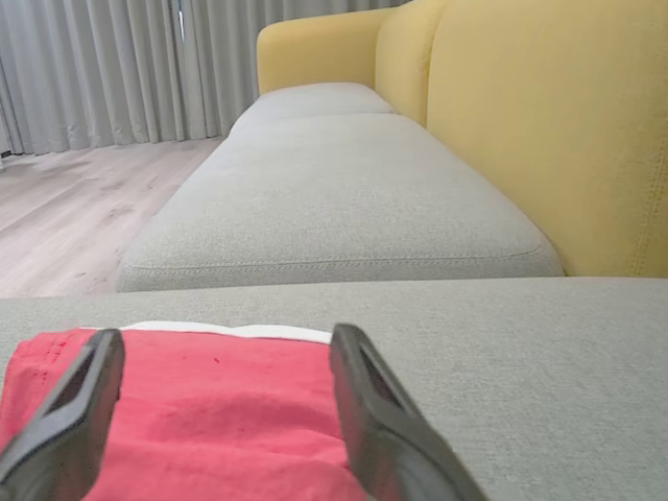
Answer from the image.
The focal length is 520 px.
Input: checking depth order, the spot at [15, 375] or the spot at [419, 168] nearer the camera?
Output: the spot at [15, 375]
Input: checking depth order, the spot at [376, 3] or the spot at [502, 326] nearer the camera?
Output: the spot at [502, 326]
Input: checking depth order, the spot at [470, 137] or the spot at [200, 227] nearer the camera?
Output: the spot at [200, 227]
